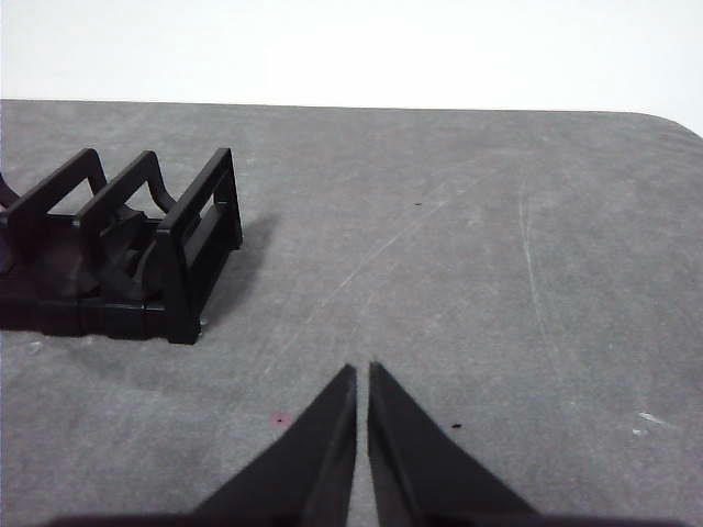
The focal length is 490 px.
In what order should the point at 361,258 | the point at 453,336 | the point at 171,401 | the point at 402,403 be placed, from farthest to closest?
the point at 361,258 > the point at 453,336 > the point at 171,401 > the point at 402,403

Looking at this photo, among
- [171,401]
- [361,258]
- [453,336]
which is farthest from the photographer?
[361,258]

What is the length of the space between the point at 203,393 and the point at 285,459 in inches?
7.93

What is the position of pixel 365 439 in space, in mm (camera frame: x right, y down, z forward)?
(2, 87, 241)

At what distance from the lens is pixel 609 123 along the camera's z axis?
2.151 ft

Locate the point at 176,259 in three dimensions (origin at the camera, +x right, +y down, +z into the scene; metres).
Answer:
(-0.098, -0.001, 0.263)

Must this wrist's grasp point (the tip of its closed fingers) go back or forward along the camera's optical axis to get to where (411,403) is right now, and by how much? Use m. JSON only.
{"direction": "back", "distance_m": 0.025}

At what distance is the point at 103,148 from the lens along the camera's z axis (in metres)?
0.541

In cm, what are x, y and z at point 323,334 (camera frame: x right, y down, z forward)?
(-2.3, 4.5, 30.4)

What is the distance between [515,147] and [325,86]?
26.9 cm

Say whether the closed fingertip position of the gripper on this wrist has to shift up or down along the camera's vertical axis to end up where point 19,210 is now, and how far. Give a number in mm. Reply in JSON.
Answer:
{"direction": "up", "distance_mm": 58}

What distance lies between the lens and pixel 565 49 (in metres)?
0.647

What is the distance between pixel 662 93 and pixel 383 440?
75.7 cm

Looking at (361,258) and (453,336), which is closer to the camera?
(453,336)

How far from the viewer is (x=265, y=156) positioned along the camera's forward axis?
1.756 ft

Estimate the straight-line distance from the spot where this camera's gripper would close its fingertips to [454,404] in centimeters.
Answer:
15.3

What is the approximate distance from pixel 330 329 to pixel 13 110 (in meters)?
0.590

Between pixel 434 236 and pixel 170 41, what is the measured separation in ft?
1.547

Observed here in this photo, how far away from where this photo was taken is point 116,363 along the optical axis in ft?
0.918

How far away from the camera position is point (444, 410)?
258 mm

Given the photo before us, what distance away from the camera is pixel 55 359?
0.282m

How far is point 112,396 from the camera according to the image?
0.261 meters

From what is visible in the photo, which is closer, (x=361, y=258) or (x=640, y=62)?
(x=361, y=258)

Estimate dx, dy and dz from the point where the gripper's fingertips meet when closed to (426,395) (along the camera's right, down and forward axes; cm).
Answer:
(3.5, 4.2, 14.2)

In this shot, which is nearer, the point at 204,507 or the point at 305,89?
the point at 204,507

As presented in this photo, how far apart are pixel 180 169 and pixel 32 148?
0.588 feet

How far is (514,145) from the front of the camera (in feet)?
1.900
